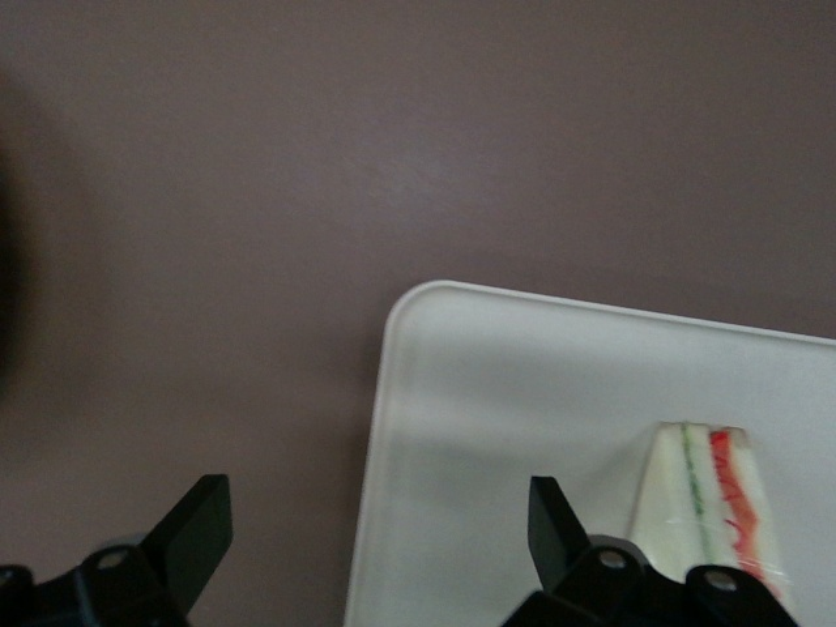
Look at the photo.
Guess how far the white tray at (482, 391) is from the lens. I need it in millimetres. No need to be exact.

~305 millimetres

